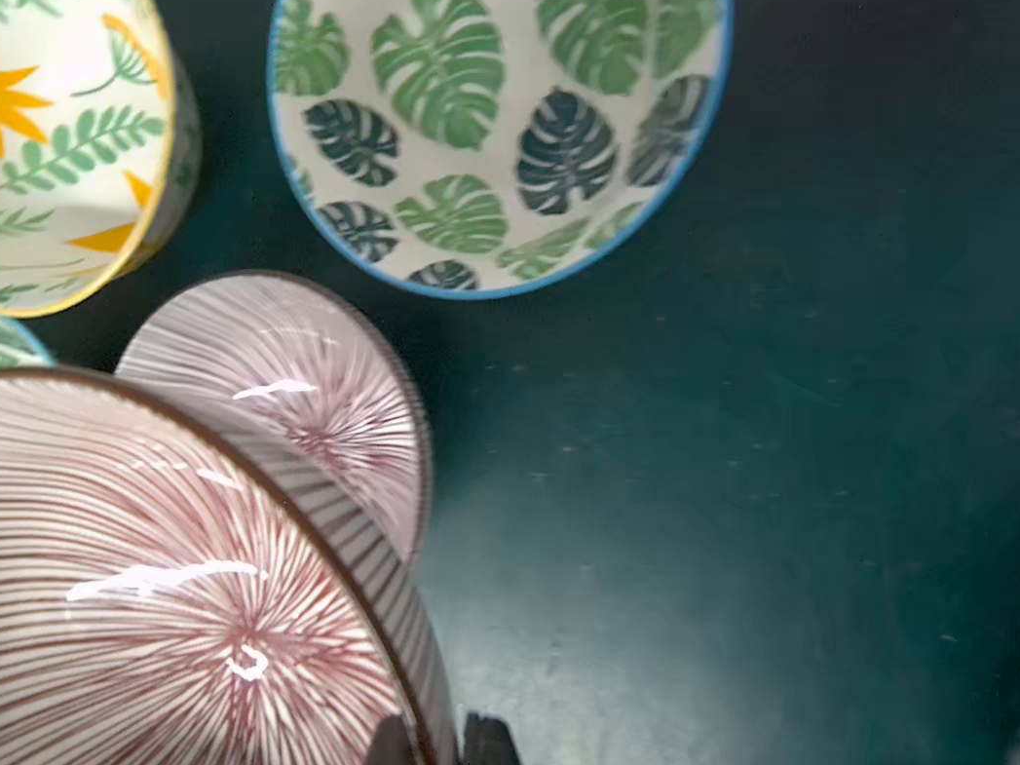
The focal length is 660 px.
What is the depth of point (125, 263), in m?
0.221
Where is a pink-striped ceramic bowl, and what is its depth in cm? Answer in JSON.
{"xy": [254, 348], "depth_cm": 19.5}
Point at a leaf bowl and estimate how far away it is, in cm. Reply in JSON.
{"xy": [501, 23], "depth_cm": 21.5}
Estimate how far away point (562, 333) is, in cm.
22.7
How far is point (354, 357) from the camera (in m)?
0.186
